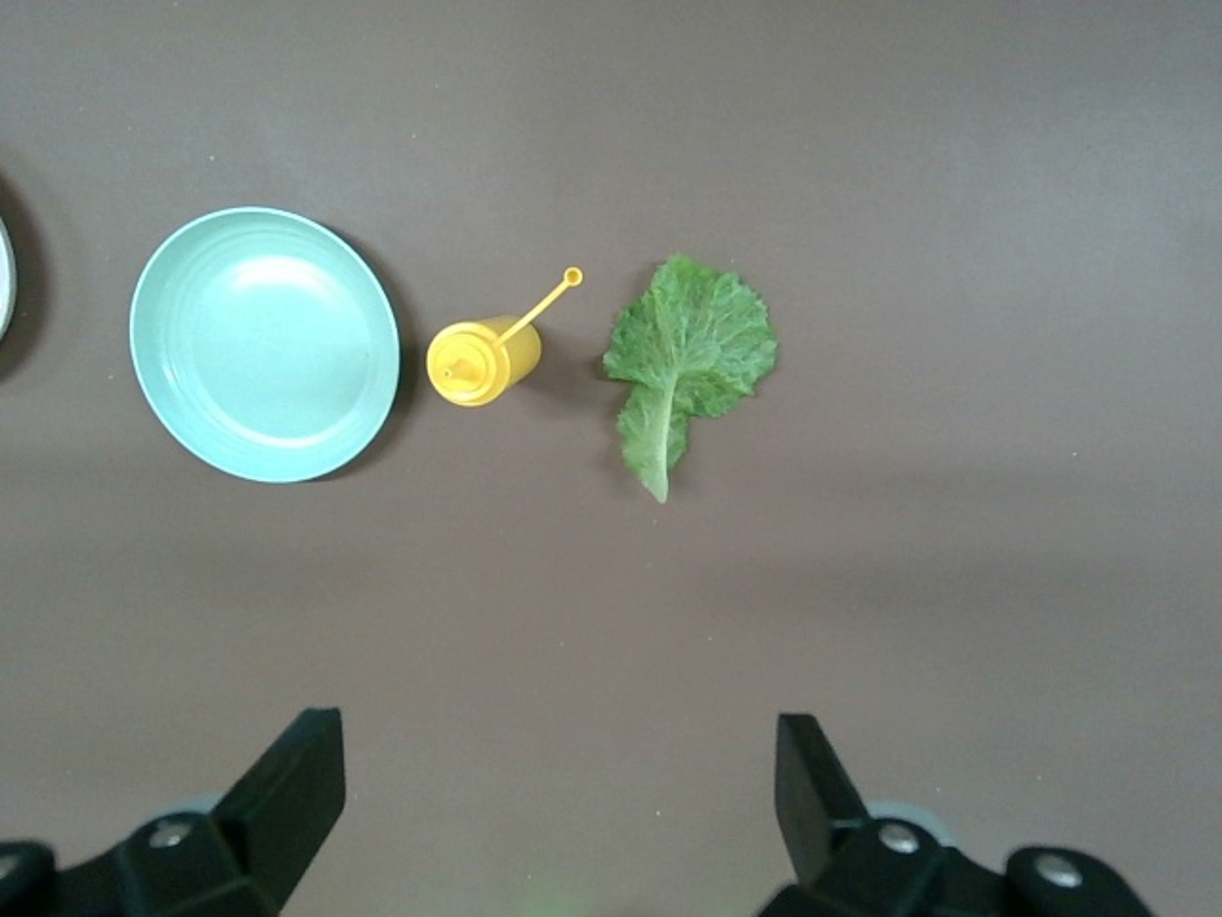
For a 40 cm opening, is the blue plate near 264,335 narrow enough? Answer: Yes.
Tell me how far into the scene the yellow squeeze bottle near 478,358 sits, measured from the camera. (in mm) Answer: ~404 mm.
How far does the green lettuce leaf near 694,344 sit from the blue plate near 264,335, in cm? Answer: ~32.0 cm.
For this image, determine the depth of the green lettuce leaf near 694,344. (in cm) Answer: ~53.1 cm.
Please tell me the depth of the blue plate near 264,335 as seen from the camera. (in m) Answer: ~0.551 m.
